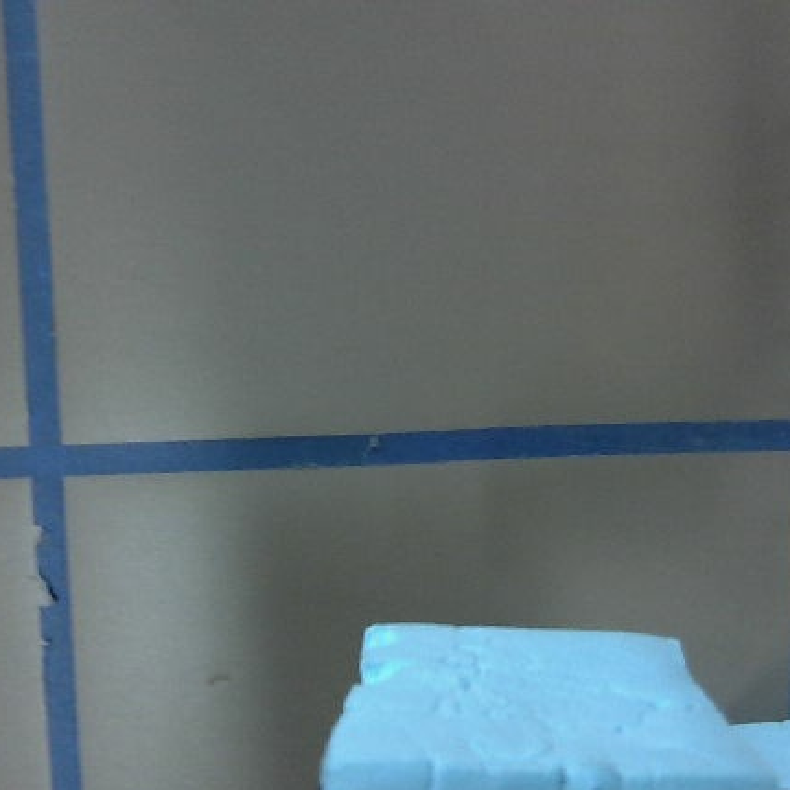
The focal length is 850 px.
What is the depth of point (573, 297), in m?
0.260
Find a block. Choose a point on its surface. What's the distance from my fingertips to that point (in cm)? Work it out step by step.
Where the fingertips would meet: pixel (520, 751), depth ≈ 16.0 cm
Block: pixel (499, 755), depth ≈ 11.0 cm
Forward = object depth − fingertip depth = 11.0 − 16.0 = -5.0 cm
Right of the fingertips ≈ -0.7 cm
Down from the fingertips ≈ -1.8 cm
Distance = √(forward² + right² + down²) = √((-5.0)² + (-0.7)² + (-1.8)²) = 5.4 cm
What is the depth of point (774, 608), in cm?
27.3
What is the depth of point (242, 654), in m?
0.271
